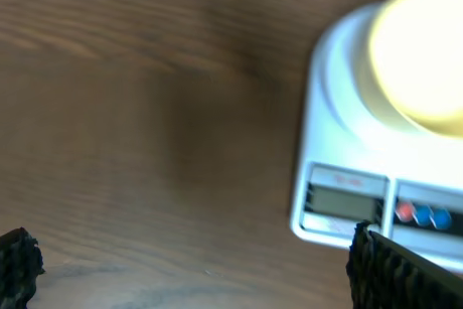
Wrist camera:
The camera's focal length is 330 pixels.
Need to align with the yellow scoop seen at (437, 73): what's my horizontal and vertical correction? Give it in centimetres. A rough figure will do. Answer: right by 19 cm / up by 0 cm
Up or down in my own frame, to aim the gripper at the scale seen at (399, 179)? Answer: down
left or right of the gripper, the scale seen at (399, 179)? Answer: right
